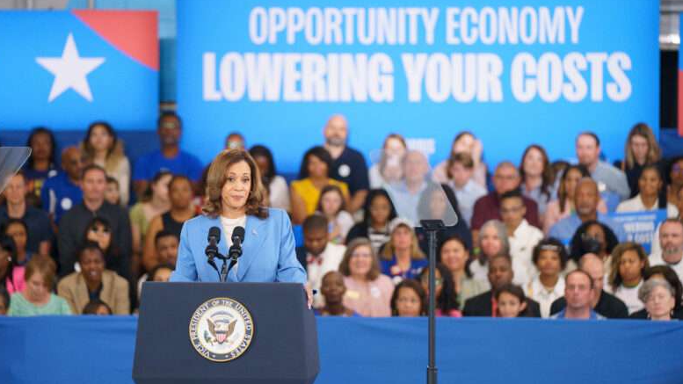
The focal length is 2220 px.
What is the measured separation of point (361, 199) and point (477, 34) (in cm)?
222

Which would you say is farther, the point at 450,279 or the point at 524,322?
the point at 450,279

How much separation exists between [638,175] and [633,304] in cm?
226

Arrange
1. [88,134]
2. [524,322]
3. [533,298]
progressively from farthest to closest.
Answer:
[88,134] > [533,298] > [524,322]

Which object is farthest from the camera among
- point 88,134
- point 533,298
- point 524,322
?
point 88,134

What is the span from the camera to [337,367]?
967 centimetres

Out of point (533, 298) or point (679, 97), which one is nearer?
point (533, 298)

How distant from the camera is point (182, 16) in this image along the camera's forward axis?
16922 millimetres

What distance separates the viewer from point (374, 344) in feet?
31.9

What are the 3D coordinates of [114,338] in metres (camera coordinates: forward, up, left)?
(9.81, -0.65, 1.00)

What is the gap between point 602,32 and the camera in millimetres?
16686

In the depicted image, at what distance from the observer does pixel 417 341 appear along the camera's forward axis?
9695 millimetres

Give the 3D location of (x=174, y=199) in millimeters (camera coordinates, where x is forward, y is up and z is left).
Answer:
(14813, -47, 1114)

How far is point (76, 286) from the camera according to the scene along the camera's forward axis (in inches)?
545

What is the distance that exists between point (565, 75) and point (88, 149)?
3.62 meters

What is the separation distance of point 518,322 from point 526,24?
24.2 ft

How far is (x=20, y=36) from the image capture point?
57.0 ft

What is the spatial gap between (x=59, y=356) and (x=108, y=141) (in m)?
6.26

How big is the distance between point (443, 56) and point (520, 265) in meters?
2.98

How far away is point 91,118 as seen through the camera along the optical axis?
17.2 meters

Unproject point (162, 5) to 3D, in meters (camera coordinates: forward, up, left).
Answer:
(18.38, 1.54, 1.48)

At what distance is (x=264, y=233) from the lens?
731 cm

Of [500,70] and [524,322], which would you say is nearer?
[524,322]
